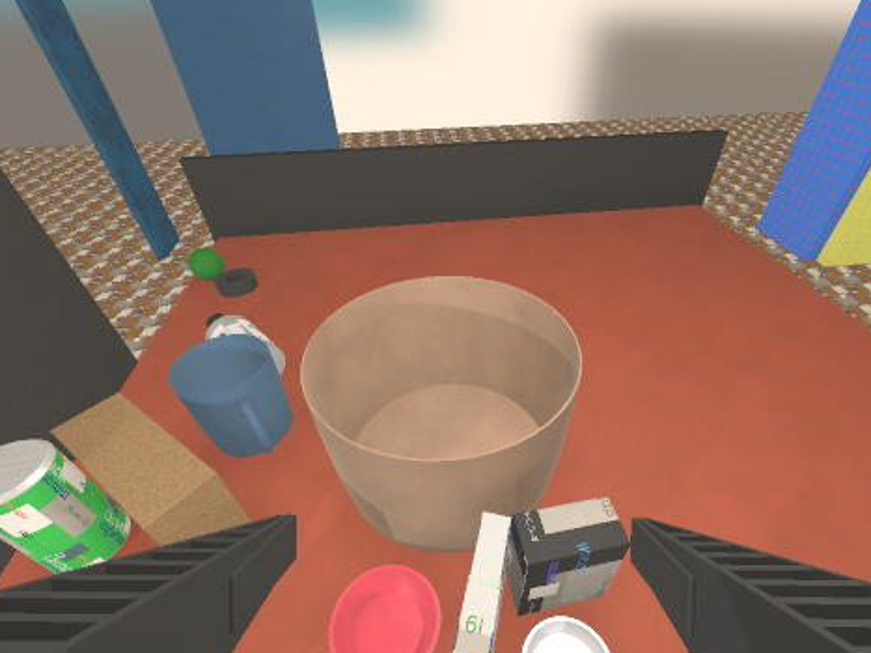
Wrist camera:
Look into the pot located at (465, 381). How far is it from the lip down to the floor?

0.156 m

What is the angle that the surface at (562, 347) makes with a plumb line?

1°

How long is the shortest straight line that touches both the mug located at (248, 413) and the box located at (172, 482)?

0.032 m

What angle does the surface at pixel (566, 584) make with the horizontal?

90°

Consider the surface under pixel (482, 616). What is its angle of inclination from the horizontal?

0°

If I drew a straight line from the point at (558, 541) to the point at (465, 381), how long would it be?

0.287 m

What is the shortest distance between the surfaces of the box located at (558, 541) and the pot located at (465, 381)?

0.020 m

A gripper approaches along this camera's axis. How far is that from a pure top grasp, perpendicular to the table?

53°

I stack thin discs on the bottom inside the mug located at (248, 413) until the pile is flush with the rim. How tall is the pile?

0.100 m

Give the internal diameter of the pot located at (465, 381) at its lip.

0.240 m

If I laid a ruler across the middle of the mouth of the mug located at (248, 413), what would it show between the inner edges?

0.095 m

